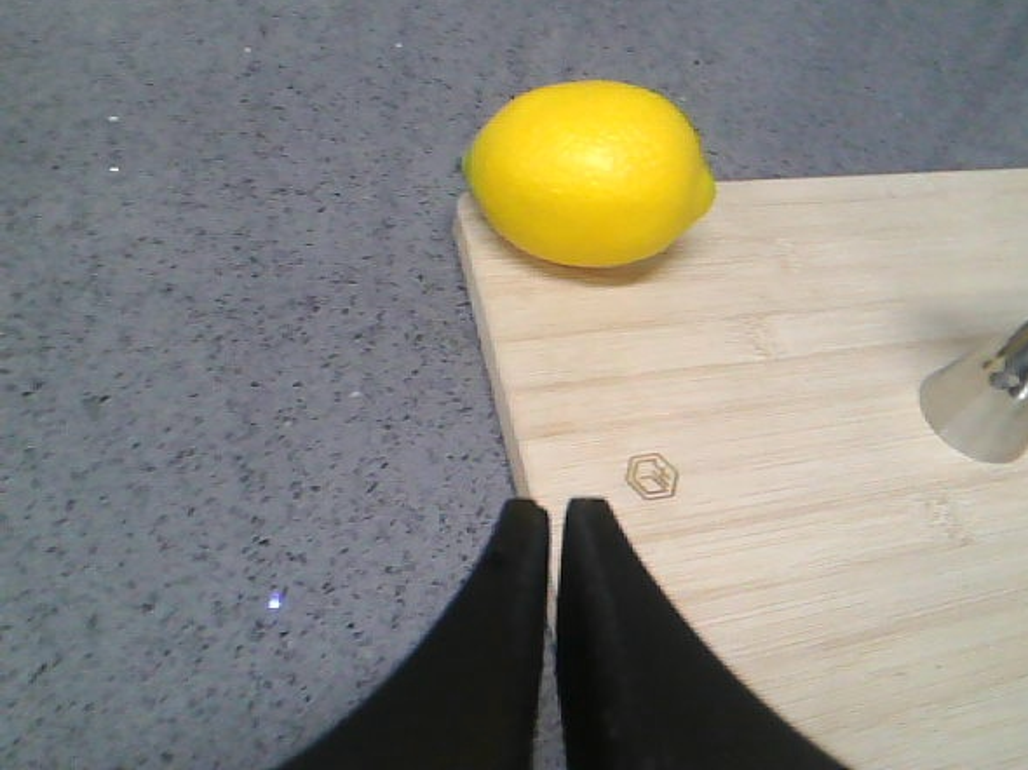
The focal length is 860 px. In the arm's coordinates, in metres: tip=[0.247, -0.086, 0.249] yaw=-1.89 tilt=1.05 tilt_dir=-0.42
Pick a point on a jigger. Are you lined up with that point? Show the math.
Jigger: at (985, 403)
Where the gripper would land if it went straight down: below the picture
Gap right in the picture ≈ 0.169 m
Gap up in the picture ≈ 0.116 m
Picture right, in the arm's axes = (cos(yaw), sin(yaw)) = (cos(-1.89), sin(-1.89)) = (-0.314, -0.949)
Picture up, in the arm's axes = (-sin(yaw), cos(yaw)) = (0.949, -0.314)
Move = gap right × picture right + gap up × picture up = 0.169 × (-0.314, -0.949) + 0.116 × (0.949, -0.314) = (0.057, -0.197) m
New position = tip + move = (0.247, -0.086) + (0.057, -0.197) = (0.304, -0.283) m
Distance to move = √(0.057² + (-0.197)²) = 0.205 m
Lined up (within 0.02 m)? 0.205 ≥ 0.02, so no
